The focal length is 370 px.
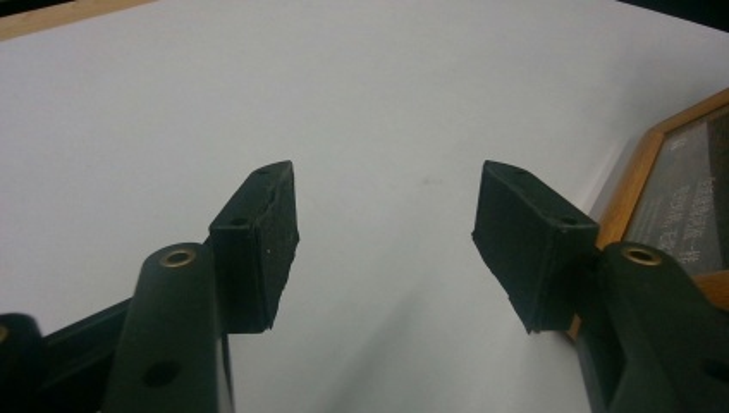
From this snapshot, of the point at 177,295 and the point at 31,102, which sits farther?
the point at 31,102

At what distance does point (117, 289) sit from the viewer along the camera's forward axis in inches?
5.89

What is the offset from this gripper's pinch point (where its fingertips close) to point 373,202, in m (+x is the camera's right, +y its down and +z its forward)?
(0.000, 0.002, 0.087)

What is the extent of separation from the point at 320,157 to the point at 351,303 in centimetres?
9.2

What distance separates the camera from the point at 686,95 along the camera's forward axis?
0.991ft

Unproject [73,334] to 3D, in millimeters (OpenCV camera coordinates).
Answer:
(-51, 22, 64)

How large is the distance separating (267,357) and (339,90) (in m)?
0.187

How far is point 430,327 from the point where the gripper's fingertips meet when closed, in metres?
0.072

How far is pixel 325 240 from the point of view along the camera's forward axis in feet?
0.576

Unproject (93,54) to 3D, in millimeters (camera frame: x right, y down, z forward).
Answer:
(-196, -111, 268)

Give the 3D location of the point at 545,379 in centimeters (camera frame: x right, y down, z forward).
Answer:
(6.9, 6.6, 14.1)

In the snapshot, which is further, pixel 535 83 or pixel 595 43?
pixel 595 43

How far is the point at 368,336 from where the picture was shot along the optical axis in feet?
0.480

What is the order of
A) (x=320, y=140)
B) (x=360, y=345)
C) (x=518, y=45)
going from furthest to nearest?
(x=518, y=45)
(x=320, y=140)
(x=360, y=345)

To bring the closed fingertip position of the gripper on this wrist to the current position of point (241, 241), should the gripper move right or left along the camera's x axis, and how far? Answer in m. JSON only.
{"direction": "left", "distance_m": 0.029}

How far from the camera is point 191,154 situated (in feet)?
0.678

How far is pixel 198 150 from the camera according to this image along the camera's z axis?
209mm

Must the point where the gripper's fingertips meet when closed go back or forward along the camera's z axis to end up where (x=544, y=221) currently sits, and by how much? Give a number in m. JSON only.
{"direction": "back", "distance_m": 0.028}

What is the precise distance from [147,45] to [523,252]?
0.313m

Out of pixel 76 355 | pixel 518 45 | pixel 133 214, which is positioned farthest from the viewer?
pixel 518 45

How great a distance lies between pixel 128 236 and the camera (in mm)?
167

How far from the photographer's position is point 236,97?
0.246 meters

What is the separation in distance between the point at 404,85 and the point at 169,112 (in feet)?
0.526

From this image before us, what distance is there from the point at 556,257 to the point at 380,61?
25.3 centimetres

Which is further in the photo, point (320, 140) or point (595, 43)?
point (595, 43)

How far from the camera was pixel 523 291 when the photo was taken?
88 millimetres

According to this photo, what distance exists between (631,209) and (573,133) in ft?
0.276
